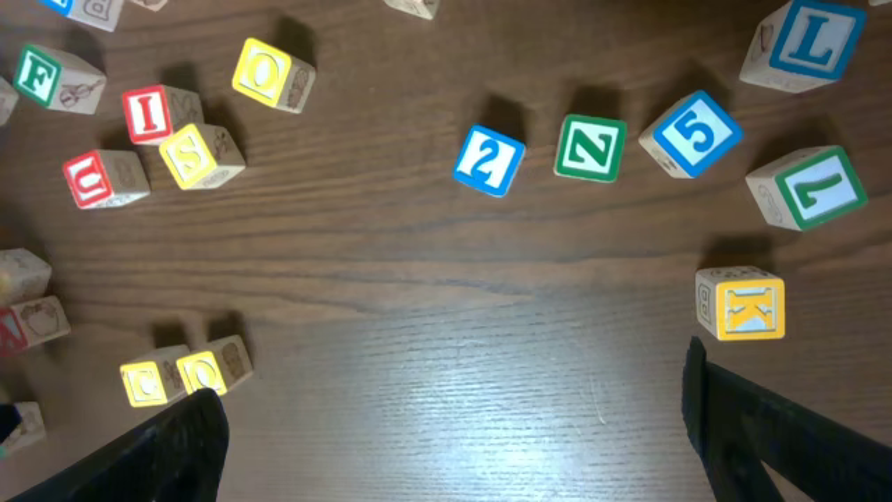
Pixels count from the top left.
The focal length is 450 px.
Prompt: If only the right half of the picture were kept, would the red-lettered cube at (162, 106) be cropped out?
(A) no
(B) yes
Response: (B)

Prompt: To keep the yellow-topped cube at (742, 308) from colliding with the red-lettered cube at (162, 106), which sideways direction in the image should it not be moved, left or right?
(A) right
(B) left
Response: (B)

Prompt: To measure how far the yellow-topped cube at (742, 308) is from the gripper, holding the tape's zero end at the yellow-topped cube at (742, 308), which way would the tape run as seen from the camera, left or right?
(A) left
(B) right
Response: (A)

